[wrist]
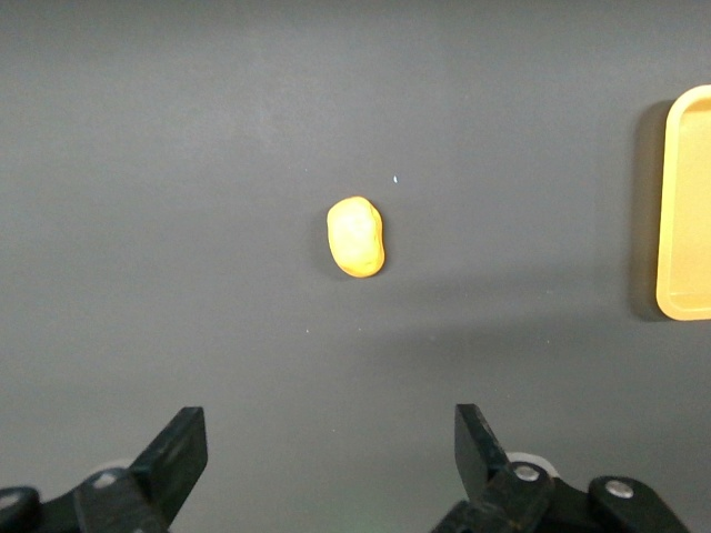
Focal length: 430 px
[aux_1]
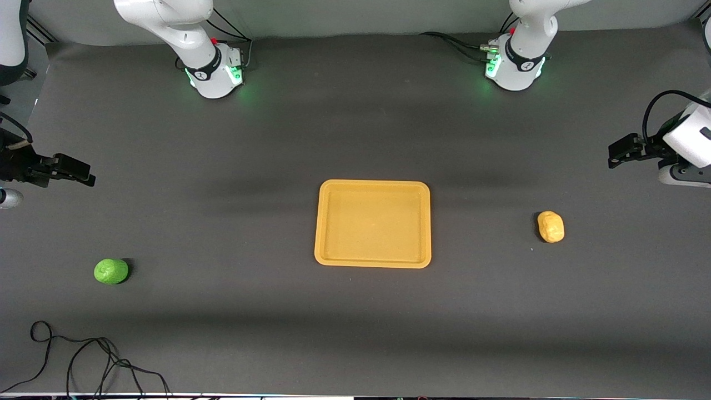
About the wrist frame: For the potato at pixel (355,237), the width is 6.1 centimetres.
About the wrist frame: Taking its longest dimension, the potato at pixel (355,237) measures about 9.3 centimetres.
